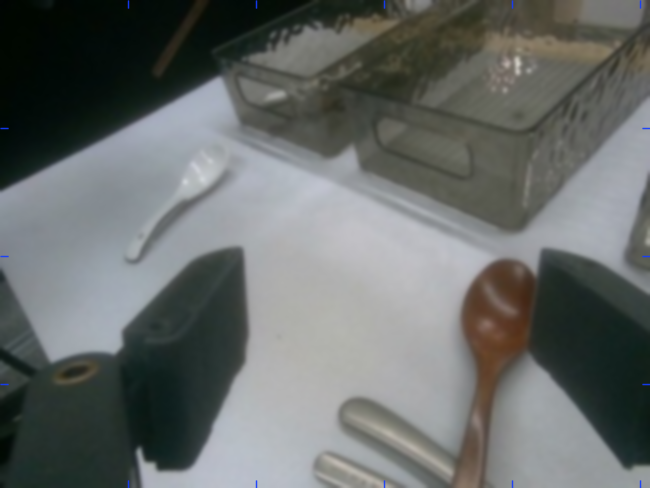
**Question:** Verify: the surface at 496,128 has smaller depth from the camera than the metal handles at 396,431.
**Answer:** No.

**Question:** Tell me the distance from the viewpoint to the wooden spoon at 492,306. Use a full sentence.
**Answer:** Measured from the camera, the wooden spoon at 492,306 is 9.0 inches away.

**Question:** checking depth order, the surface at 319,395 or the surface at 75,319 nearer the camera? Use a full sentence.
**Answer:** Between the surface at 319,395 and the surface at 75,319, the one closer to the camera is the surface at 319,395.

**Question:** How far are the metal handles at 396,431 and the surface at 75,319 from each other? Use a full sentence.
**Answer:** Measured point to point, the metal handles at 396,431 and the surface at 75,319 are 9.7 inches apart.

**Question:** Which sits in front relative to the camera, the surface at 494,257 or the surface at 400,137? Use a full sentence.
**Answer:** Depth-wise, of the surface at 494,257 and the surface at 400,137, the nearer is the surface at 494,257.

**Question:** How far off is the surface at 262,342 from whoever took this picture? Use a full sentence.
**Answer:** By my estimate, the surface at 262,342 is 10.7 inches from the camera.

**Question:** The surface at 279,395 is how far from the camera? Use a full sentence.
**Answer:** In this image, the depth of the surface at 279,395 is roughly 9.6 inches.

